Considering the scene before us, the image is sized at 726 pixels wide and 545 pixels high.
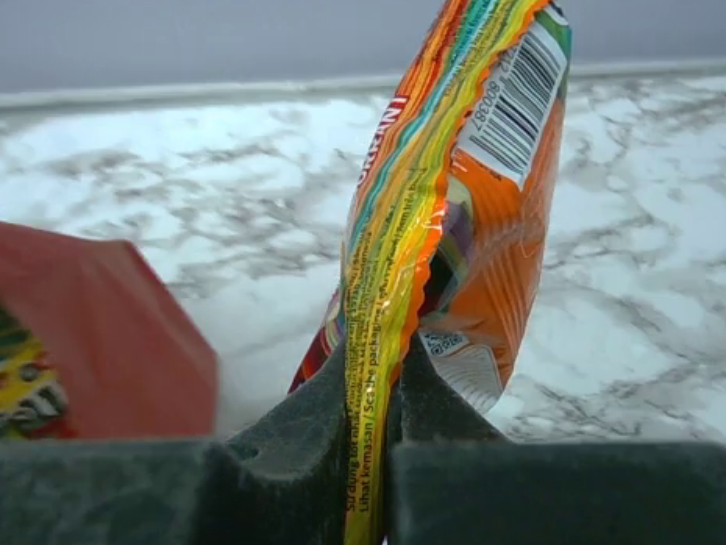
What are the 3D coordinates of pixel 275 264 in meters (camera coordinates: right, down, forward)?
(-0.076, -0.007, 0.549)

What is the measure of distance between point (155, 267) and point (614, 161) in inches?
17.21

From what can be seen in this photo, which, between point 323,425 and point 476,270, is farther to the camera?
point 476,270

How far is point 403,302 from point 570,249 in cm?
46.1

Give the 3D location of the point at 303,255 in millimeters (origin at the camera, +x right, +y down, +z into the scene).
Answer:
(-52, -15, 551)

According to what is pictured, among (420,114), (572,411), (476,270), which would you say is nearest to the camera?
(420,114)

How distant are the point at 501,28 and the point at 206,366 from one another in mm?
378

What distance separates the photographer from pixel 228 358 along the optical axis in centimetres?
50.2

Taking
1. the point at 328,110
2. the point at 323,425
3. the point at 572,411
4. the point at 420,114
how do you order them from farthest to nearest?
the point at 328,110, the point at 572,411, the point at 420,114, the point at 323,425

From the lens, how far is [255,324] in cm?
51.7

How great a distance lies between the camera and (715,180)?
1.788 feet

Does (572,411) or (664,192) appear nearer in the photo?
(572,411)

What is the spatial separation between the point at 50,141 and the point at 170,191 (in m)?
0.168

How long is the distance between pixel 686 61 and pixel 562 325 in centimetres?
37.2

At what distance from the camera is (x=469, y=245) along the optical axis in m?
0.122

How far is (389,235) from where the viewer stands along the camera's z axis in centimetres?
10.0

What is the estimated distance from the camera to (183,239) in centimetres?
57.5

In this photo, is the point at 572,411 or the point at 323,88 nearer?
the point at 572,411

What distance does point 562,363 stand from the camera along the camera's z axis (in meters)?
0.465

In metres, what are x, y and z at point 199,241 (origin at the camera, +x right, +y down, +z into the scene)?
(-0.149, -0.029, 0.572)

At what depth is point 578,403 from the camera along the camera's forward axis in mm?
447

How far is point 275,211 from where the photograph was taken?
58.2cm

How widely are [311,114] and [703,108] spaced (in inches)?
15.96
